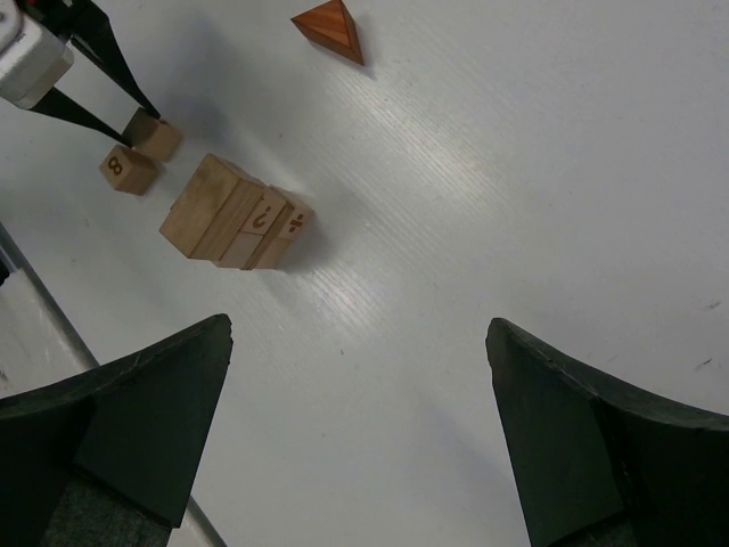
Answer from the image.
> Is the gap between the camera and the red triangular block near (332, 27) smaller than 20 centimetres?
no
> Check if the point at (71, 27) is closer to camera than the point at (18, 225).
yes
> How far apart, point to point, are the red triangular block near (332, 27) and the point at (611, 479)? Answer in centimetres. Answer in a sentence.
The estimated distance from the point at (611, 479) to the red triangular block near (332, 27) is 34.0 centimetres.
